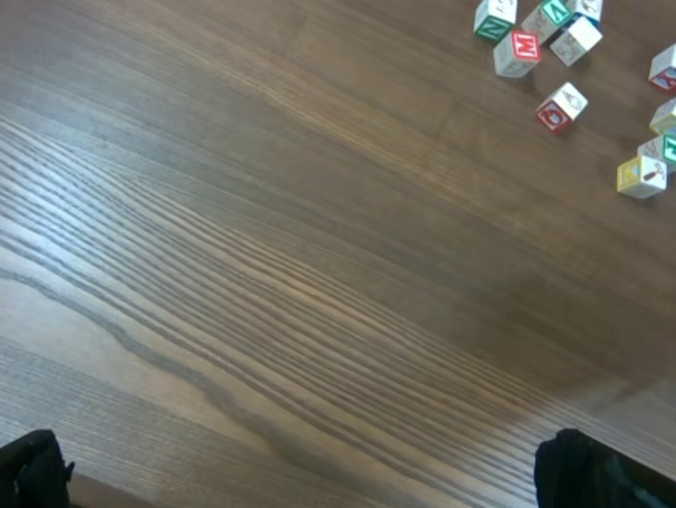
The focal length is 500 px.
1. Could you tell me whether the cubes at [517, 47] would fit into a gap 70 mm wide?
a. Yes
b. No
a. Yes
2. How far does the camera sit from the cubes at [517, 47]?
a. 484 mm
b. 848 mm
a. 484 mm
